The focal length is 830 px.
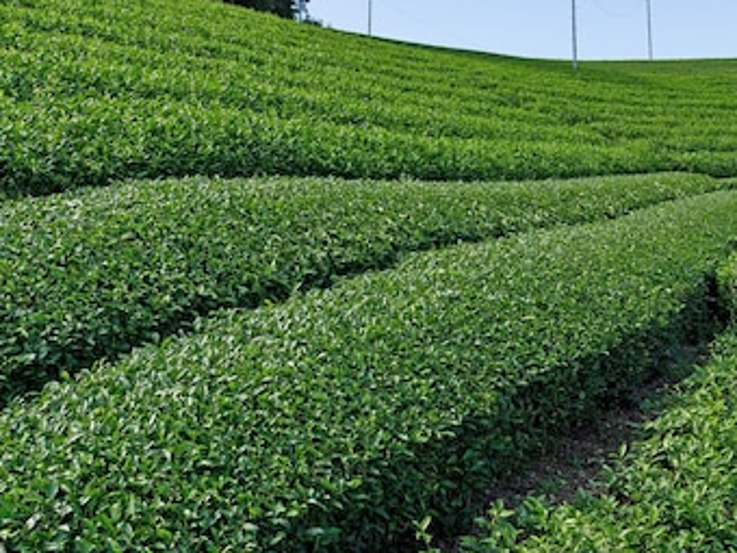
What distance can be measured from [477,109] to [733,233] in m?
11.4

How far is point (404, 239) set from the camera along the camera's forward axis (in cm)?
834

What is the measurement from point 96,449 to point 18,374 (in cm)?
156

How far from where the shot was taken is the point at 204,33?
19.9m

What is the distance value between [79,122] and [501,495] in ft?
20.7

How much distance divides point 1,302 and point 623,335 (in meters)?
4.51

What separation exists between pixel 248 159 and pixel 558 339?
586cm

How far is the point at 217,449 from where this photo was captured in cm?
355

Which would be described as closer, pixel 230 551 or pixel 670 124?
pixel 230 551

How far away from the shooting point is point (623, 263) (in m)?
8.10

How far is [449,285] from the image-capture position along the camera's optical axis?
6435 millimetres

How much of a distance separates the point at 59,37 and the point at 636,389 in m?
11.1

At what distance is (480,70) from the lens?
30.8 meters

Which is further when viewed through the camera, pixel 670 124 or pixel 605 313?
pixel 670 124

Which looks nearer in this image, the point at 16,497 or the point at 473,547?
the point at 16,497

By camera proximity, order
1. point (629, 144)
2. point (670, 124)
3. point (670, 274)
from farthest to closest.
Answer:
1. point (670, 124)
2. point (629, 144)
3. point (670, 274)

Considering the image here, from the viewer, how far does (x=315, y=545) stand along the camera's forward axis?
11.6ft

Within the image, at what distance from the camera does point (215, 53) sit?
720 inches

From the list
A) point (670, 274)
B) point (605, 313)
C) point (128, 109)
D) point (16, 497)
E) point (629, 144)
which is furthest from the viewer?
point (629, 144)

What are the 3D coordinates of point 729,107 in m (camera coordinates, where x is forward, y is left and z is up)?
(33.90, -14.79, 6.91)

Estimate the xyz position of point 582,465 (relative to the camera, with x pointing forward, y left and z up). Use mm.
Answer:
(5884, -1531, -1353)

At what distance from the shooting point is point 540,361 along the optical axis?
17.9 feet

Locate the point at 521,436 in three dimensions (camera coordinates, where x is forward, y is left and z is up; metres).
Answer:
(5.23, -0.97, -1.02)
